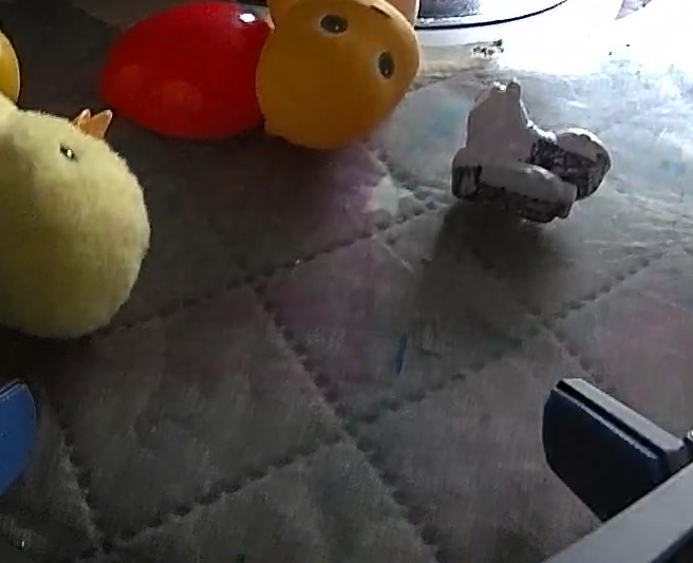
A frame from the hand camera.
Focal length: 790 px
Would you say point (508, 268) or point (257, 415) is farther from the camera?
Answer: point (508, 268)
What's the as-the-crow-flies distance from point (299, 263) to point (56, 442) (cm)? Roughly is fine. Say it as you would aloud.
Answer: eight centimetres
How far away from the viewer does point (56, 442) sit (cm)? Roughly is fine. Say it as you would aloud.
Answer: sixteen centimetres
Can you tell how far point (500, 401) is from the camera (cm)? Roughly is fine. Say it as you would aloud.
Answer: eighteen centimetres
